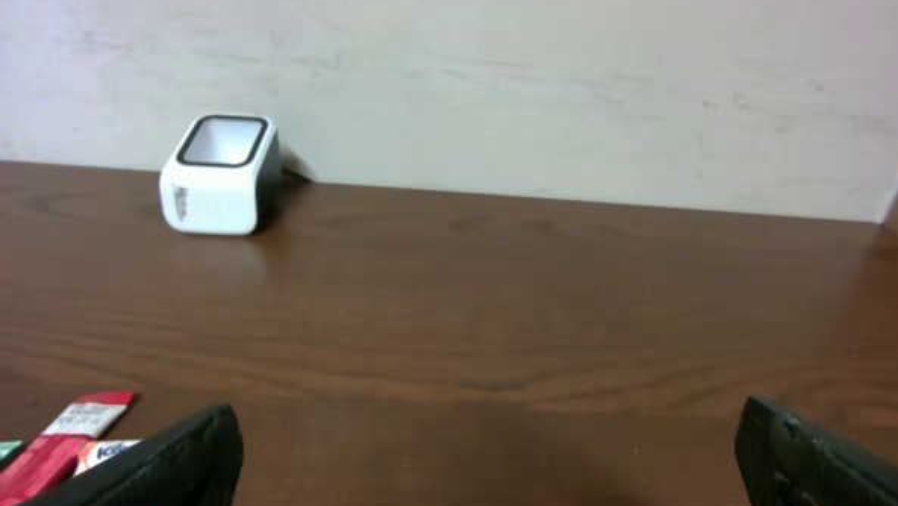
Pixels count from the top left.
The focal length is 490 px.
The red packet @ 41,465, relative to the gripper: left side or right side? Left
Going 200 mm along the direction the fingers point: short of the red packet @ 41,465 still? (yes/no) No
